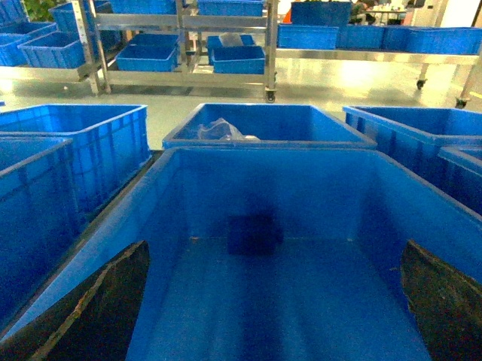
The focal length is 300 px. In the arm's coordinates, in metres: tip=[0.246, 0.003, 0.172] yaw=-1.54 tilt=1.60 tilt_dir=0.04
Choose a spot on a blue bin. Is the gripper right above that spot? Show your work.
Blue bin: pixel (174, 195)
Where the gripper would land: below the image
Gap right in the image ≈ -0.109 m
Gap up in the image ≈ 0.288 m
Image right, in the arm's axes = (cos(yaw), sin(yaw)) = (cos(-1.54), sin(-1.54)) = (0.031, -1.000)
Image up, in the arm's axes = (-sin(yaw), cos(yaw)) = (1.000, 0.031)
Move = gap right × image right + gap up × image up = -0.109 × (0.031, -1.000) + 0.288 × (1.000, 0.031) = (0.285, 0.118) m
Target = tip + move = (0.246, 0.003) + (0.285, 0.118) = (0.531, 0.121) m
Length of the move = √(0.285² + 0.118²) = 0.308 m
Lined up (within 0.02 m)? 0.308 ≥ 0.02, so no
